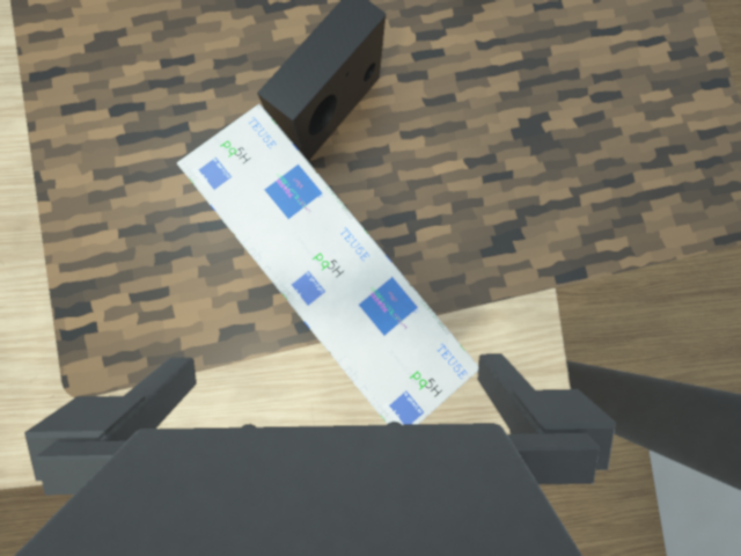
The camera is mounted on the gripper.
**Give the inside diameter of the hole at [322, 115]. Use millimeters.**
About 35 mm

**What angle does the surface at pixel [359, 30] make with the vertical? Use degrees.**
About 90°

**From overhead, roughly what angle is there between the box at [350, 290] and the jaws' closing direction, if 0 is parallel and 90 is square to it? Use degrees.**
About 51°

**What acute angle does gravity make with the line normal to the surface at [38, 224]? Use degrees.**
About 2°

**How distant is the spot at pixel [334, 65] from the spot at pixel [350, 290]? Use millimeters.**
About 164 mm

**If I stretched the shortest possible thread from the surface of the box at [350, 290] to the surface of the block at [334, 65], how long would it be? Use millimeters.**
About 11 mm

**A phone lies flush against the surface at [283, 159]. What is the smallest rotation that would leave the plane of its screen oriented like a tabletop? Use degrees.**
About 0°

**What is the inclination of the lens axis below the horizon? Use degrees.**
About 83°

